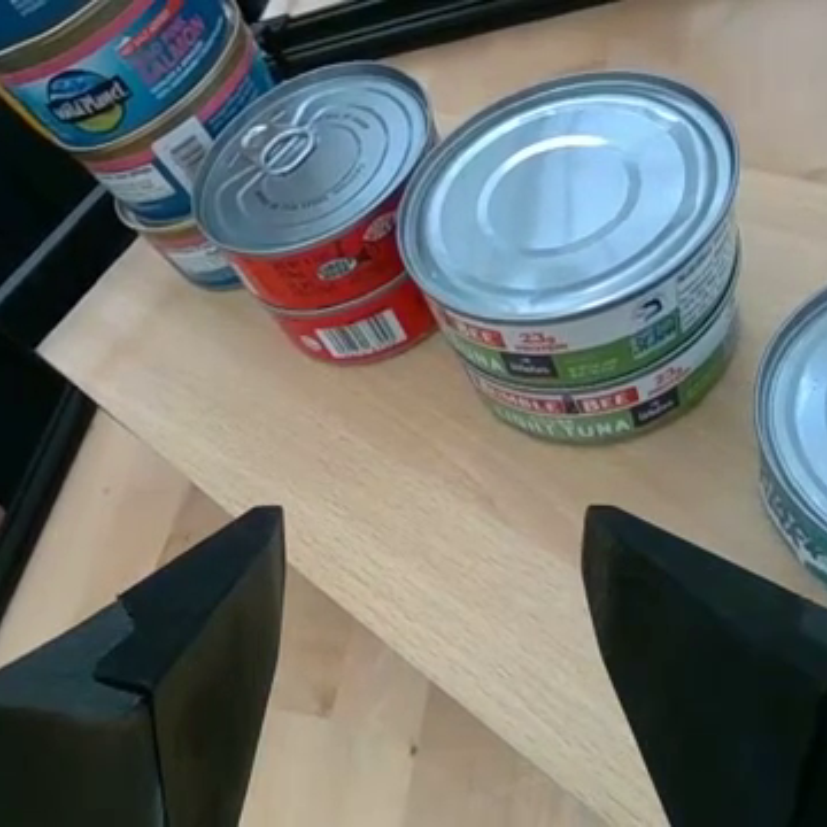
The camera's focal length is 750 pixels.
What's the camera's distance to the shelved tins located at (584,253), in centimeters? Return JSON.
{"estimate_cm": 18.1}
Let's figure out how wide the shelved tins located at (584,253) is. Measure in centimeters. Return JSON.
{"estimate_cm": 8.5}
